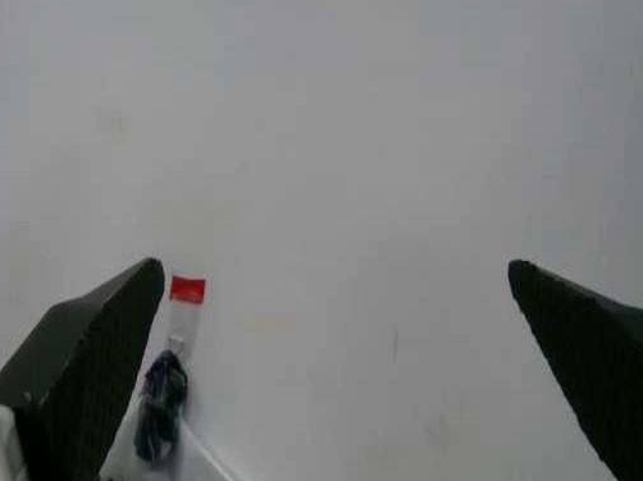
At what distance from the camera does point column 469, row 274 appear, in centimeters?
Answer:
~46.2cm
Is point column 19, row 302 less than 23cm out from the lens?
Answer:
no
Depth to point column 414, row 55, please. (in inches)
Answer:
~21.0in
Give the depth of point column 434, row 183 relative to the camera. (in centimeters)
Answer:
~49.2cm
